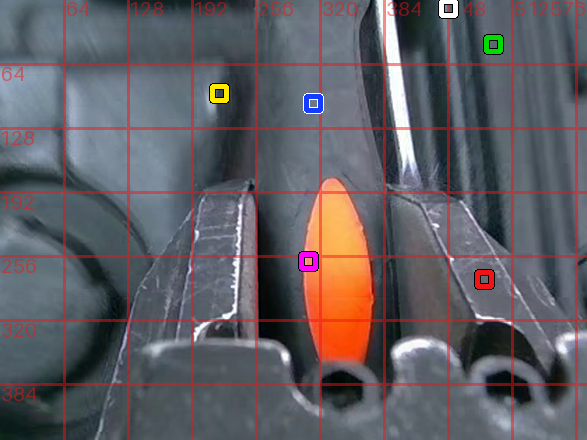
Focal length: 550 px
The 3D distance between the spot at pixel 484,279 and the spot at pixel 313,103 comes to 0.037 metres.
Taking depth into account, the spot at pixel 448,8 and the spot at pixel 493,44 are 0.013 metres apart.
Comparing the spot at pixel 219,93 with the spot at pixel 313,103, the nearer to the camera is the spot at pixel 313,103.
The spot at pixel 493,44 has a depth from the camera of 0.122 metres.
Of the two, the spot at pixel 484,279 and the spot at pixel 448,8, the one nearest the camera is the spot at pixel 484,279.
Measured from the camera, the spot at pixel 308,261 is 0.080 metres away.
